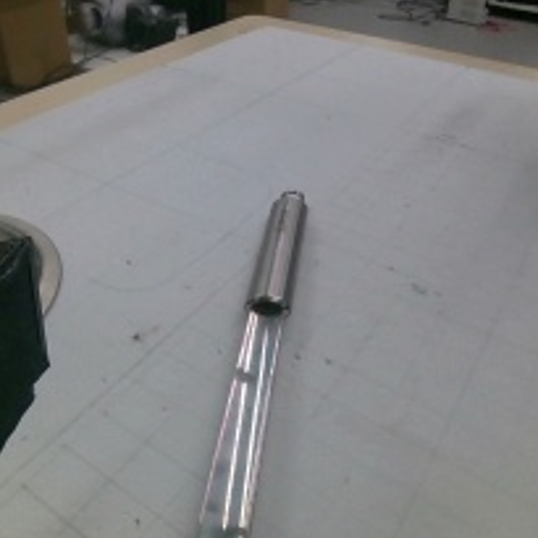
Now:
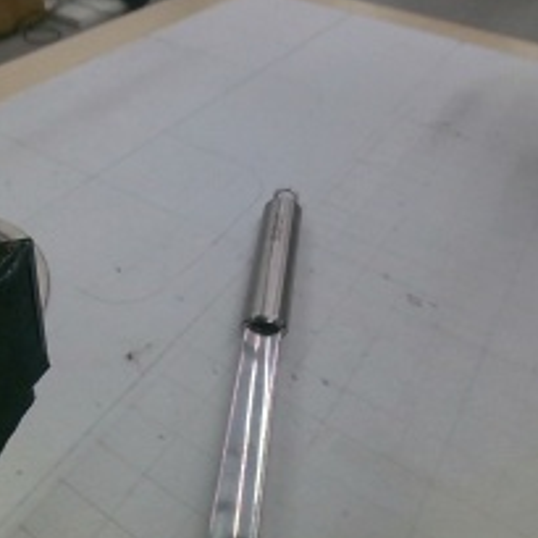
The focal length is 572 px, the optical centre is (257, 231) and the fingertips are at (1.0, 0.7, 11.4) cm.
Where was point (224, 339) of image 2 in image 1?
[229, 323]
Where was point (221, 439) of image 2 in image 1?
[222, 411]
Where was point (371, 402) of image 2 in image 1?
[374, 379]
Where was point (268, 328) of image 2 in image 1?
[271, 307]
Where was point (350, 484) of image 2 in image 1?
[351, 453]
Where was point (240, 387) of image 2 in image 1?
[242, 364]
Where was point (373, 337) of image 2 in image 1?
[378, 321]
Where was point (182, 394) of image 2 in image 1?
[186, 371]
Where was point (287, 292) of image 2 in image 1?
[291, 281]
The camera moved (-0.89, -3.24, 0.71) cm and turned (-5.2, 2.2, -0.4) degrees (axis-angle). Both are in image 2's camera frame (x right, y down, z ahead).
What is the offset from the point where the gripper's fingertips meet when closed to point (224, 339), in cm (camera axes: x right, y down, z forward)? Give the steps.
Match in image 1: (229, 323)
Lens distortion: small
With the camera's turn undone = (229, 323) rotated by (5.2, -2.2, 0.4) degrees = (207, 270)
Shift in y = 270 − 339 = -69 px
Pixels from centre = 270 − 231 = 39 px
Depth = (focal length × move down − pixels from centre × move ahead) / shift = (572 × (-3.24) − 39 × 0.71) / (-69) = (-1853.28 − 27.69) / (-69) = -1880.97 / (-69) = 27.3 cm
Right of the camera = (x − centre x) × depth / focal length = (224 − 257) × 27.3 / 572 = -1.6 cm
Down from the camera = (y − centre y) × depth / focal length = (339 − 231) × 27.3 / 572 = 5.2 cm
From the fingertips = (right, down, depth) − fingertips = (-1.6, 5.2, 27.3) − (1.0, 0.7, 11.4) = (-2.6, 4.5, 15.9) cm
Is that point where the fingertips would close? no
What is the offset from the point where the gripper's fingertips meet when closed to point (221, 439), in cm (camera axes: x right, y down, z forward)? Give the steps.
Match in image 1: (222, 411)
Lens distortion: small
With the camera's turn undone = (222, 411) rotated by (5.2, -2.2, 0.4) degrees = (200, 356)
Shift in y = 356 − 439 = -83 px
Pixels from centre = 356 − 231 = 125 px
Depth = (focal length × move down − pixels from centre × move ahead) / shift = (572 × (-3.24) − 125 × 0.71) / (-83) = (-1853.28 − 88.75) / (-83) = -1942.03 / (-83) = 23.4 cm
Right of the camera = (x − centre x) × depth / focal length = (221 − 257) × 23.4 / 572 = -1.5 cm
Down from the camera = (y − centre y) × depth / focal length = (439 − 231) × 23.4 / 572 = 8.5 cm
From the fingertips = (right, down, depth) − fingertips = (-1.5, 8.5, 23.4) − (1.0, 0.7, 11.4) = (-2.5, 7.8, 12.0) cm
Is that point where the fingertips would close? no
